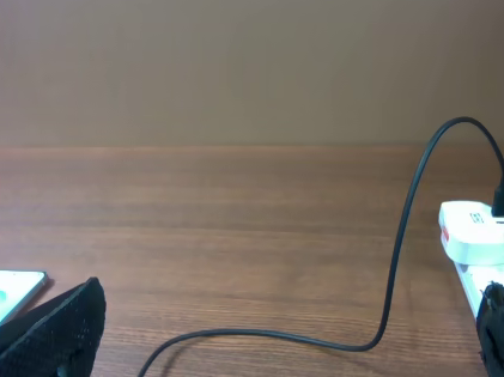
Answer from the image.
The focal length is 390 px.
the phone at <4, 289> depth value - 35.7 centimeters
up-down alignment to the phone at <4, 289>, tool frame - down: 18.6 centimeters
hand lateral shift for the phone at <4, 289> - left: 26.8 centimeters
